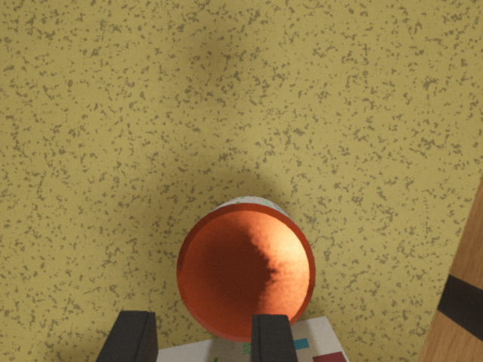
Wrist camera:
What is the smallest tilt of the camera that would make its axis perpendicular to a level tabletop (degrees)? Approx. 2°.
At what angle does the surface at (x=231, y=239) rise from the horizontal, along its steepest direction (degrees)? Approx. 0°.
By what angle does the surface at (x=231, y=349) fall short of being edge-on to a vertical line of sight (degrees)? Approx. 0°.
